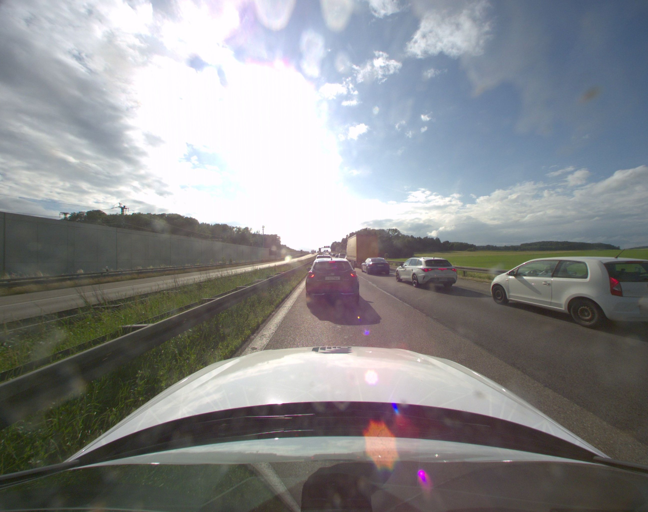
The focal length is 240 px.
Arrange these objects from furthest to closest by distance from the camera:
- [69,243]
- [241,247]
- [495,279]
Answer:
[241,247] → [69,243] → [495,279]

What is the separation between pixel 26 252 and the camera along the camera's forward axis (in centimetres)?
2021

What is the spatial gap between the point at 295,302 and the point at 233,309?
9.25 ft

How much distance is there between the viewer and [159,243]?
120 ft

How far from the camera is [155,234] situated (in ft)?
117

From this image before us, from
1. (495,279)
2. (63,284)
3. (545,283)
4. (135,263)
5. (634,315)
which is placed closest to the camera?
(634,315)

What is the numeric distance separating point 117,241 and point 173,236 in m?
10.7

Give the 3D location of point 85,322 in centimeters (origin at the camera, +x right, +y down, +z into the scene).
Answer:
(-402, 111, 402)

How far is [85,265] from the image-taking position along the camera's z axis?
82.4 feet

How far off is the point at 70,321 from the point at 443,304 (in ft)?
27.9

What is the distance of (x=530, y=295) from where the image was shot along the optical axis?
6.38m

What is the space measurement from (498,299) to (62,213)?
81.1 m

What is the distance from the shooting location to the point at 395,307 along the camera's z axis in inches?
279

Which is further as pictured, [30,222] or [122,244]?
[122,244]

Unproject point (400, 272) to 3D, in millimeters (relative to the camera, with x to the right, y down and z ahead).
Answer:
(4106, 995, 13842)

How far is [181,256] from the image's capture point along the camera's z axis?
42182mm

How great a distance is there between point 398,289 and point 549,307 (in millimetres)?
5304

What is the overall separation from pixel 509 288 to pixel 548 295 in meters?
1.16

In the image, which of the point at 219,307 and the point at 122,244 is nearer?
the point at 219,307

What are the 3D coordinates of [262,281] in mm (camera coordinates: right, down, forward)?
(-2401, 954, 8831)

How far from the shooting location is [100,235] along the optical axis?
27.0 m

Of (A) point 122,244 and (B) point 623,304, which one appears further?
(A) point 122,244

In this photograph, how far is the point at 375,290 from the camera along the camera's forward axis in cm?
1048
